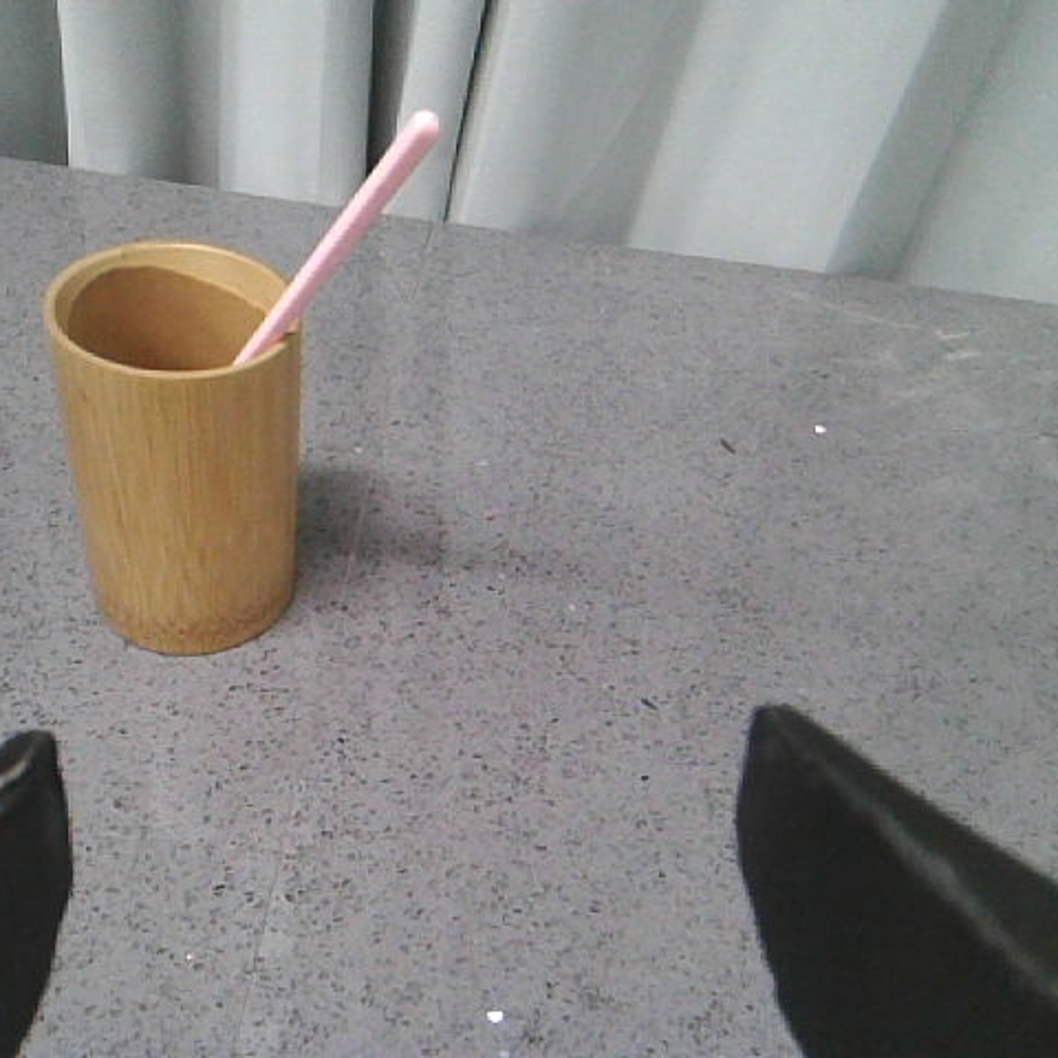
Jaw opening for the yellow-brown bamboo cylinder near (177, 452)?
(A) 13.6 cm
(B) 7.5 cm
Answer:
B
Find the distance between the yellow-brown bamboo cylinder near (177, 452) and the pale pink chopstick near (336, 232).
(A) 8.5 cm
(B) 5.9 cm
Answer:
A
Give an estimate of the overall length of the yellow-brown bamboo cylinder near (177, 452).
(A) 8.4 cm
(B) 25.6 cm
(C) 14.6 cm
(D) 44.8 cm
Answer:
C
